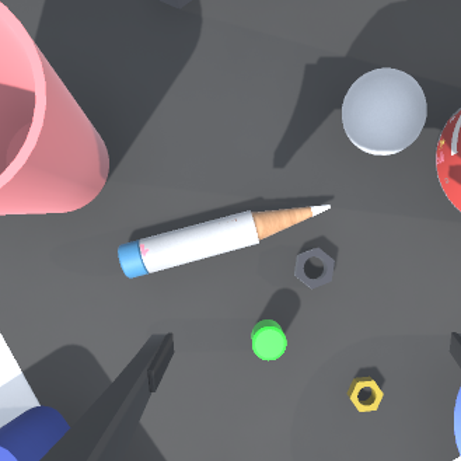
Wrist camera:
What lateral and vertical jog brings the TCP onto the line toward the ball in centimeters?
right: 3.8cm; up: 6.6cm
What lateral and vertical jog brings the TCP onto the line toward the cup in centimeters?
left: 14.2cm; up: 6.4cm
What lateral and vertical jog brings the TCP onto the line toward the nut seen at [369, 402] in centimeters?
right: 3.6cm; down: 8.5cm
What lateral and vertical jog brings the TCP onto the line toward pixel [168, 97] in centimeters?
left: 7.1cm; up: 7.3cm
